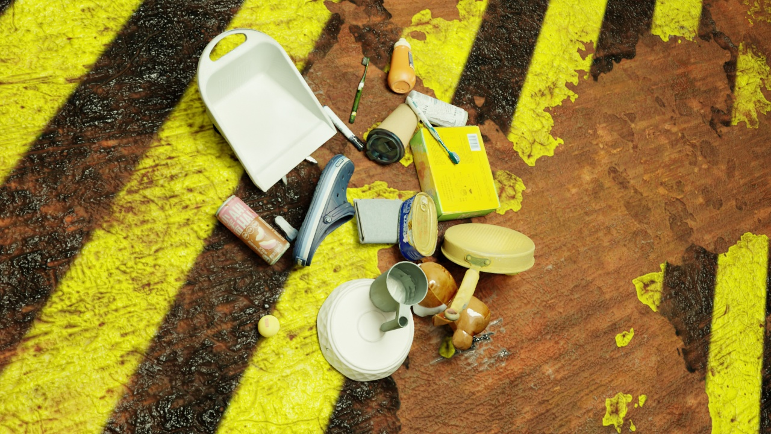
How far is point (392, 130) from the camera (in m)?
1.196
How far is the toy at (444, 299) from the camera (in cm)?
114.6
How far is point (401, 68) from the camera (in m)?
1.291
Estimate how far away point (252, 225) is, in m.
1.042
